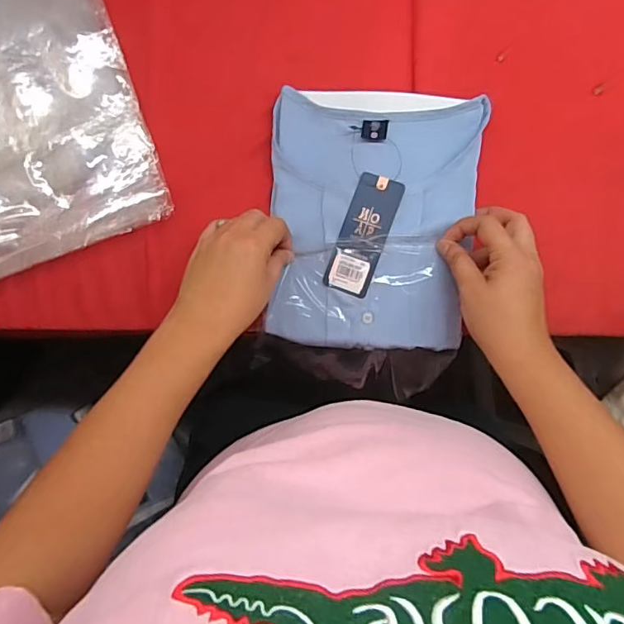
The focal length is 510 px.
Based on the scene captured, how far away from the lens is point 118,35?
1.673ft

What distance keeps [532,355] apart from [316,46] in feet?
1.262

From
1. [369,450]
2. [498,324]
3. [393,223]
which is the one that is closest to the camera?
[369,450]

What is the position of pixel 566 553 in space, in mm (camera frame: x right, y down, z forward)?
(113, 106, 246)

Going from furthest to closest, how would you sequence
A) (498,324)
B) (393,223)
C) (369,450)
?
(393,223) > (498,324) > (369,450)

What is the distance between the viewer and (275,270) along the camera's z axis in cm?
48.5

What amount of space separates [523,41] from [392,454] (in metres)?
0.448

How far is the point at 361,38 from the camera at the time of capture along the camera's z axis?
523 millimetres

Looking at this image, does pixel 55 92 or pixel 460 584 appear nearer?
pixel 460 584

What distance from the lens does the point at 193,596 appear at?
22.5 centimetres

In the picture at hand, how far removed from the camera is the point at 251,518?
26.5 centimetres

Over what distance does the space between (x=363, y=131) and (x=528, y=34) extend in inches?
8.29

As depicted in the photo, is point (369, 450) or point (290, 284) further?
point (290, 284)

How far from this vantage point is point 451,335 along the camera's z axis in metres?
0.524

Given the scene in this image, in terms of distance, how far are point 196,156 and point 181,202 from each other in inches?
2.11

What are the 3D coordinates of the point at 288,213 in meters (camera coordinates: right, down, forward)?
(-0.025, -0.105, 0.520)

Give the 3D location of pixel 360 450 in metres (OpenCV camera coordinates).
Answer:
(0.033, 0.091, 0.360)

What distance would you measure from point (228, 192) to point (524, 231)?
11.86 inches

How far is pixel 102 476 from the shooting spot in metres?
0.374

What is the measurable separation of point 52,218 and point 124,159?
10.2 centimetres

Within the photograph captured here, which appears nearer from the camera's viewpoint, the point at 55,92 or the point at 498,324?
the point at 498,324

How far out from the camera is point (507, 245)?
0.452 metres

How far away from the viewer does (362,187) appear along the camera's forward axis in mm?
501
